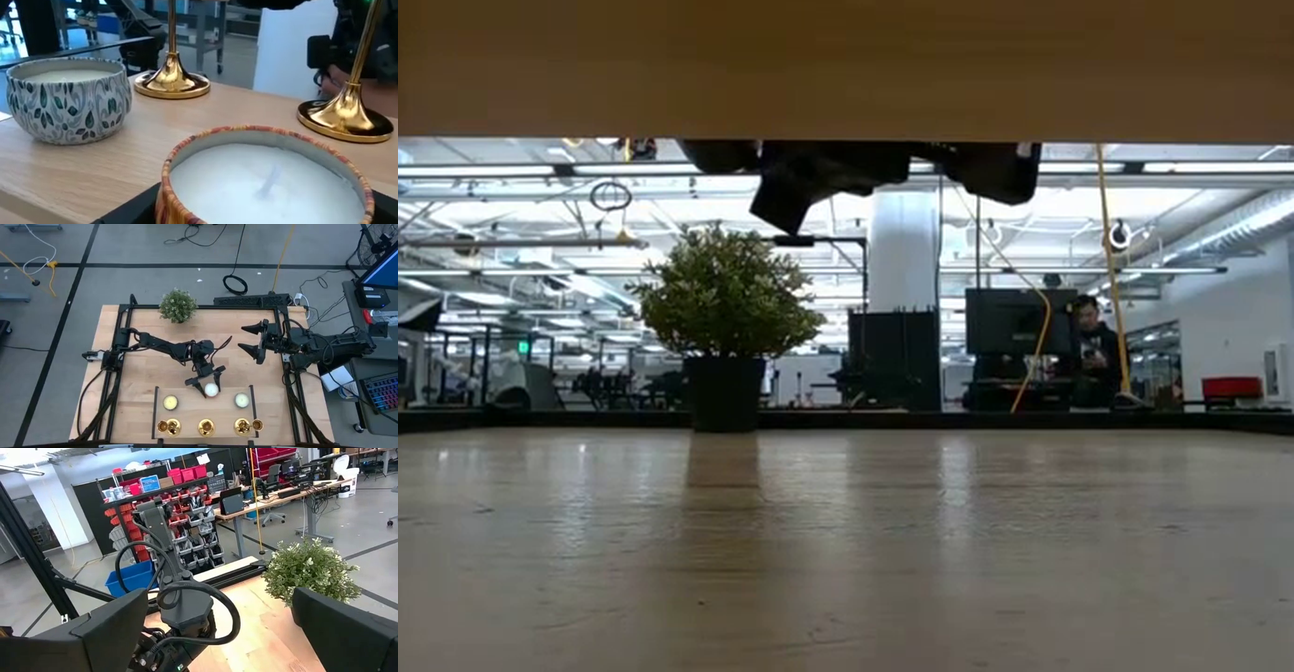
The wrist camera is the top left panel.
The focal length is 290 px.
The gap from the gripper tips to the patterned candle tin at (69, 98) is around 95 millimeters.
